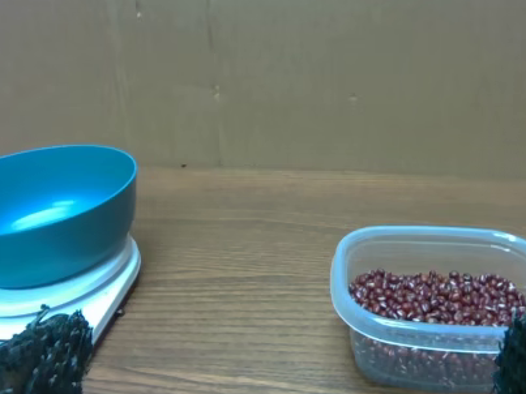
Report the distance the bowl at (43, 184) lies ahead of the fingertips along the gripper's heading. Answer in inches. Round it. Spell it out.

twelve inches

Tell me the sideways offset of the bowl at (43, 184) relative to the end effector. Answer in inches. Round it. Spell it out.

left by ten inches

